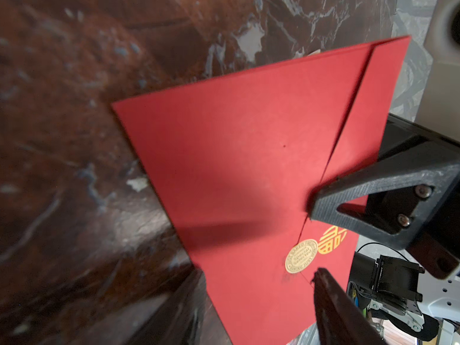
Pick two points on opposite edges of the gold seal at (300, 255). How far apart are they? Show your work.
True size ≈ 2.5 cm
Edges: (286, 270), (316, 240)
Size in pixels = √((316 − 286)² + (270 − 240)²) = 42 px
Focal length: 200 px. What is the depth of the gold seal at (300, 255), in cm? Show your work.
Distance = focal length × true size ÷ size in pixels = 200 × 2.5 ÷ 42 = 11.9 cm
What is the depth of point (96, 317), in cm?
6.3
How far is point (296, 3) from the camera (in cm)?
12.4
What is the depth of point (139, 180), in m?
0.066
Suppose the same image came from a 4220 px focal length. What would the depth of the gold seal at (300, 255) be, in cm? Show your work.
Distance = focal length × true size ÷ size in pixels = 4220 × 2.5 ÷ 42 = 251.2 cm
